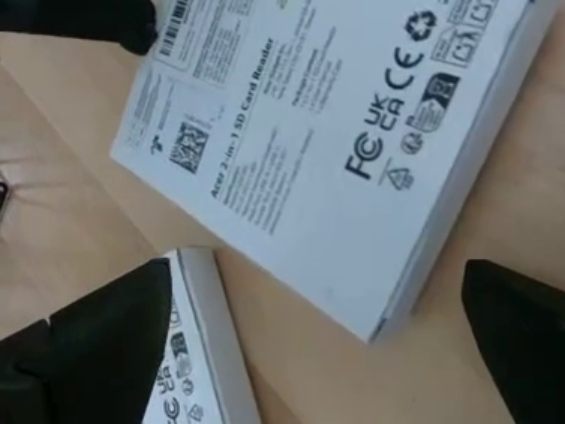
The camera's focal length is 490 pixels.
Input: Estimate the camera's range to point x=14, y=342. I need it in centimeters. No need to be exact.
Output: 7 centimeters
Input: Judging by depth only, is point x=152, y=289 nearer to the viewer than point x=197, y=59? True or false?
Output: True
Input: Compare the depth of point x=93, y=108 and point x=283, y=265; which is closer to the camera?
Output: Point x=283, y=265
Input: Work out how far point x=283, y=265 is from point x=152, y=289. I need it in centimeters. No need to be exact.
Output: 4 centimeters
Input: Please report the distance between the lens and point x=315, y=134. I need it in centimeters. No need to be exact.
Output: 12 centimeters
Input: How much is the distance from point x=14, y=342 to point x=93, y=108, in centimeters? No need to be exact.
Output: 16 centimeters
